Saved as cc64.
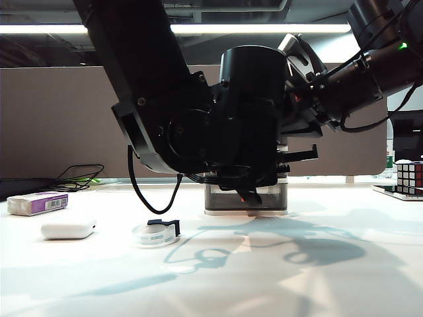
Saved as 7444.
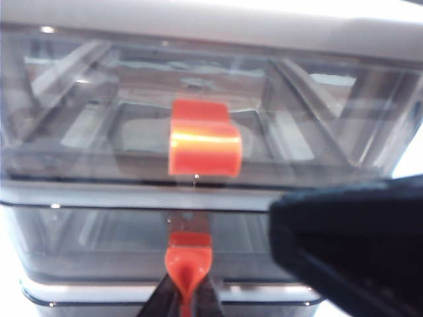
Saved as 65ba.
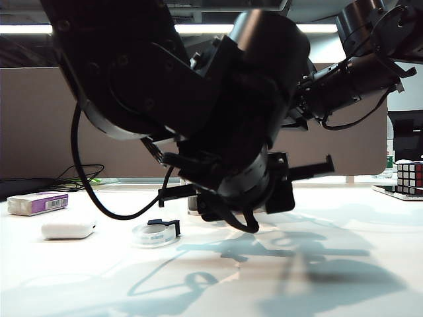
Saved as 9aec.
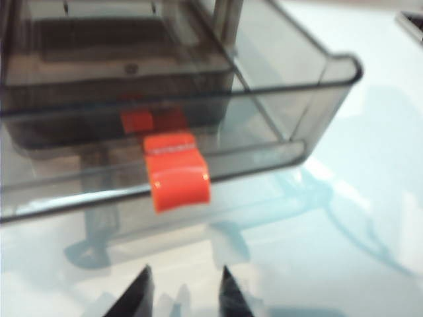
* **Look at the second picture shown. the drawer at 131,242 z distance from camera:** 11.0 centimeters.
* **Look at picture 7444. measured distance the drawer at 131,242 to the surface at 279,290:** 6.7 centimeters.
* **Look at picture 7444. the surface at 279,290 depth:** 13.0 centimeters.
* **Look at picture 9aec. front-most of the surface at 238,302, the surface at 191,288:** The surface at 238,302.
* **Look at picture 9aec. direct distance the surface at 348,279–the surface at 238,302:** 10.3 centimeters.
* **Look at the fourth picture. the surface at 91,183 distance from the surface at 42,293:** 7.6 centimeters.
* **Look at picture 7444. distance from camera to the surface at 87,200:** 9.8 centimeters.
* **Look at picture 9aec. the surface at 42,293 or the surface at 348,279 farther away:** The surface at 348,279.
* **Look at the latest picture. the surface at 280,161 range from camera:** 11.7 centimeters.
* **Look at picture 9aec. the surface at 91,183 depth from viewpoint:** 9.0 centimeters.
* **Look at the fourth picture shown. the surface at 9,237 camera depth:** 14.6 centimeters.
